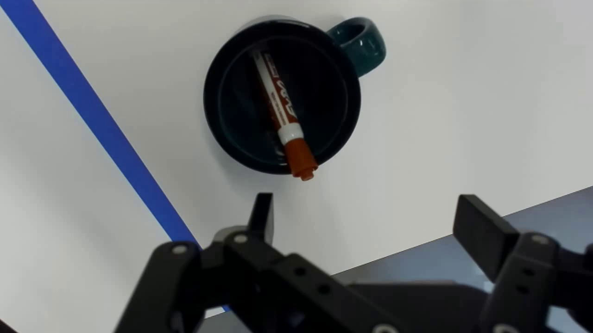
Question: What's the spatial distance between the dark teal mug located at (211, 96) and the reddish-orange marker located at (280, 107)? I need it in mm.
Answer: 49 mm

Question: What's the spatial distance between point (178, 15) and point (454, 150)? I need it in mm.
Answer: 293 mm

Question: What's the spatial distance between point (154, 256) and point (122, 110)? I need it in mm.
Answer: 237 mm

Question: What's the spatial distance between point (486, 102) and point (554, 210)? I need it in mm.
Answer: 194 mm

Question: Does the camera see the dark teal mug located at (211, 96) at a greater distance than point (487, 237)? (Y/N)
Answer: Y

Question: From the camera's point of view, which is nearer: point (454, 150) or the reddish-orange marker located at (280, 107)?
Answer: The reddish-orange marker located at (280, 107)

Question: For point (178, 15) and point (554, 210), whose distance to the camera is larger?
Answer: Point (554, 210)

